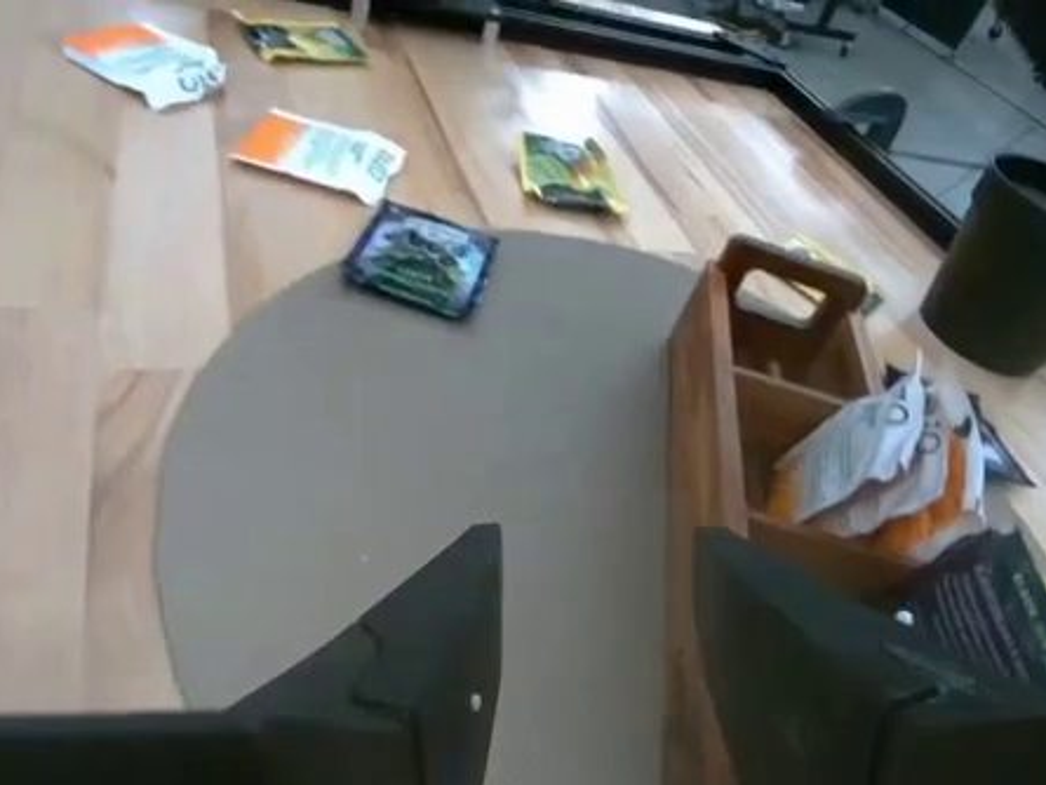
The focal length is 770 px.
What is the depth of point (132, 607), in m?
0.218
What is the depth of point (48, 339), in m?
0.279
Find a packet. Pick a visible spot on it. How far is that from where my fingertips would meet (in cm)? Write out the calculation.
Where the fingertips would meet: pixel (609, 556), depth: about 10.9 cm
Packet: pixel (349, 160), depth: about 42.3 cm
Ahead = object depth - fingertip depth = 42.3 - 10.9 = 31.4 cm
Right of the fingertips: about -11.4 cm
Down from the fingertips: about -16.6 cm
Distance = sqrt(ahead^2 + right^2 + down^2) = sqrt(31.4^2 + (-11.4)^2 + (-16.6)^2) = 37.3 cm
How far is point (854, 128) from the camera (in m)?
0.690
